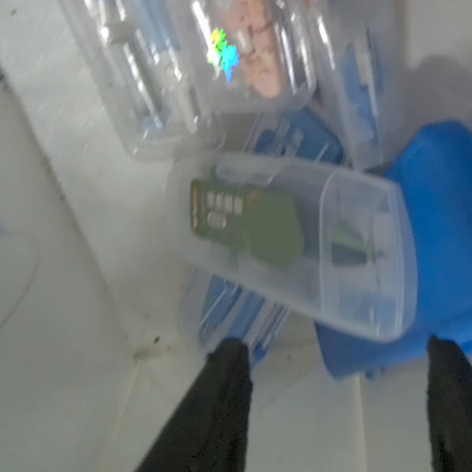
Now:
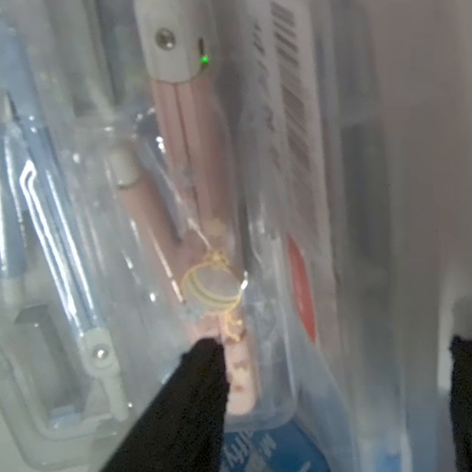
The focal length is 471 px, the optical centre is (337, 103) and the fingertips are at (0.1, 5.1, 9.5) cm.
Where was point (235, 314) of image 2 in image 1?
[259, 0]
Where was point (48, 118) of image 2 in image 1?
out of view
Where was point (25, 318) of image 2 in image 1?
[119, 40]
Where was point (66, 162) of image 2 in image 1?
out of view
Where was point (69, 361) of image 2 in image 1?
[151, 76]
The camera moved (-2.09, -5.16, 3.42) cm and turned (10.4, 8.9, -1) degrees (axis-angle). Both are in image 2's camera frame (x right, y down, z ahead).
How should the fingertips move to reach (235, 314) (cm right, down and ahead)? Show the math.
Same point in image 1: (259, 0)
Lens distortion: small, but non-square pixels can throw off triangulation
Estimated depth ≈ 11.9 cm
Right of the camera ≈ -2.6 cm
Down from the camera ≈ 5.0 cm
Offset = (right, down, depth) - fingertips = (-2.6, 5.0, 11.9) - (0.1, 5.1, 9.5) = (-2.7, -0.1, 2.4) cm
Would the fingertips close on that exact spot? no
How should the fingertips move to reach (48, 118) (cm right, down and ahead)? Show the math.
Same point in image 1: out of view, so can't triangulate
Estimated depth ≈ 12.2 cm
Right of the camera = (x - centre x) × depth / focal length = (48 - 337) × 12.2 / 471 = -7.5 cm
Down from the camera = (y - centre y) × depth / focal length = (118 - 103) × 12.2 / 471 = 0.4 cm
Offset = (right, down, depth) - fingertips = (-7.5, 0.4, 12.2) - (0.1, 5.1, 9.5) = (-7.6, -4.7, 2.7) cm
Would the fingertips close on that exact spot? no
